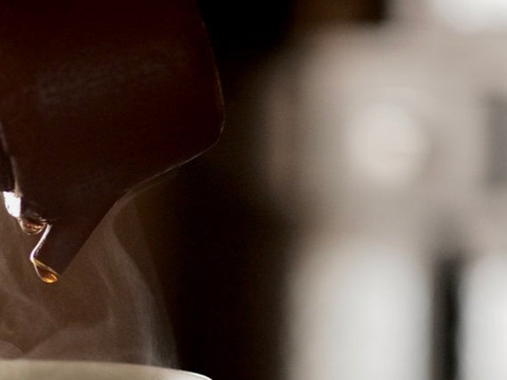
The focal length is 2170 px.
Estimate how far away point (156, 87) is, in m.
0.470
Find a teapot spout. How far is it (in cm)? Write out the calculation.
Position in the image: (63, 243)
Edges: (37, 274), (105, 205)
Size in the image = sqrt((105 - 37)**2 + (274 - 205)**2) = 97 px
Physical size ~ 2.2 cm
Depth = focal length * physical size / size in the image = 2170 * 2.2 / 97 = 49.2 cm
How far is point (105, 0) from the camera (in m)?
0.472
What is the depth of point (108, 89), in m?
0.465
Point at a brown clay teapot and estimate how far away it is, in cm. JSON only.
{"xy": [71, 82], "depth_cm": 46.2}
